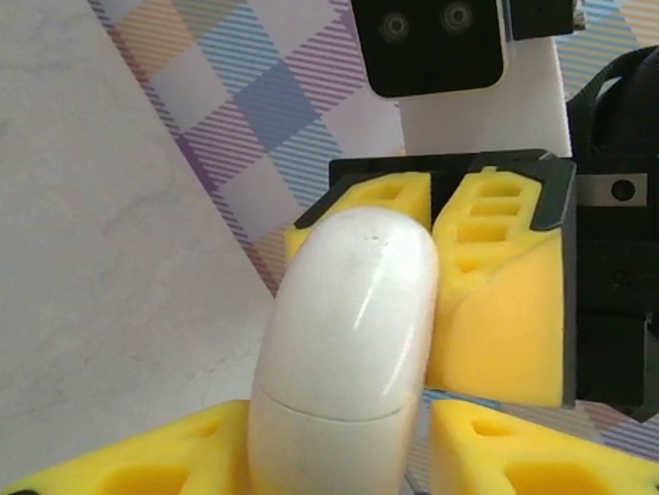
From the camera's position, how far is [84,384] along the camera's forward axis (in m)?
0.425

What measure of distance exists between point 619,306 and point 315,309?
11.5cm

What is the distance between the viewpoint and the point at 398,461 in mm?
77

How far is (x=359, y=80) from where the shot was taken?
0.694 m

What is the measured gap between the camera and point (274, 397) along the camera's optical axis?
7.4cm

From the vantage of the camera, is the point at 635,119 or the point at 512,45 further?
the point at 635,119

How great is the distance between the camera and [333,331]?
74 mm

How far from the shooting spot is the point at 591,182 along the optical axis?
16.1 centimetres

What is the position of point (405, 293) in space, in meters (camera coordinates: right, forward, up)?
(0.011, 0.080, -0.006)

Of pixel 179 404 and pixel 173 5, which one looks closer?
pixel 179 404

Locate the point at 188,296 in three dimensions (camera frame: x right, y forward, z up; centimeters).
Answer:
(-14.3, 58.0, -4.9)

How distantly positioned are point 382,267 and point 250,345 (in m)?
0.569

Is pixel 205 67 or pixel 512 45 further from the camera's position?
pixel 205 67

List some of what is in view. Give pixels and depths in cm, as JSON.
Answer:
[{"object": "charging case", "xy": [349, 345], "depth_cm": 7.3}]

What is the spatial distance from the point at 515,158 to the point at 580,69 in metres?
0.554

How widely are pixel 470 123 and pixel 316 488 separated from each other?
12.7 cm

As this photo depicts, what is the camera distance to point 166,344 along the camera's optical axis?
519 millimetres

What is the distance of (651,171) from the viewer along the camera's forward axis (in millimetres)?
155
